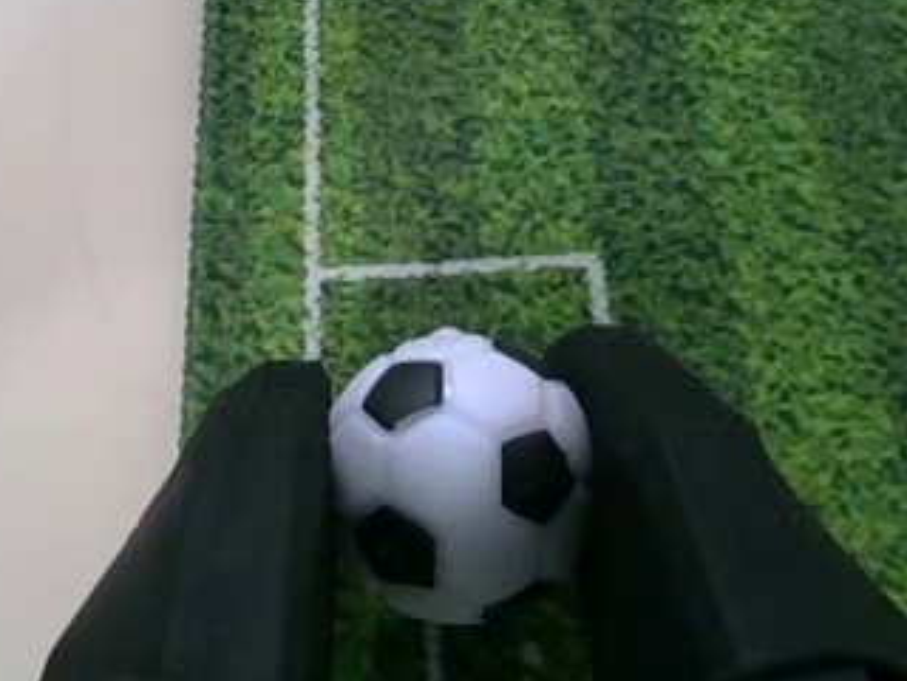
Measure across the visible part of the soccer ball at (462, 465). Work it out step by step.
True size ~ 2.1 cm
Edges: (420, 339), (507, 600)
Apparent size = sqrt((507 - 420)**2 + (600 - 339)**2) = 275 px
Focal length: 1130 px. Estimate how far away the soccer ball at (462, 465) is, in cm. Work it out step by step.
Depth = focal length * true size / apparent size = 1130 * 2.1 / 275 = 8.6 cm
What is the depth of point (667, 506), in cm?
7.2
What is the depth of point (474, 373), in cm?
8.3
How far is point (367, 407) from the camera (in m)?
0.085
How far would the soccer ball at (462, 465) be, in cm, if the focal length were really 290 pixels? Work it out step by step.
Depth = focal length * true size / apparent size = 290 * 2.1 / 275 = 2.2 cm
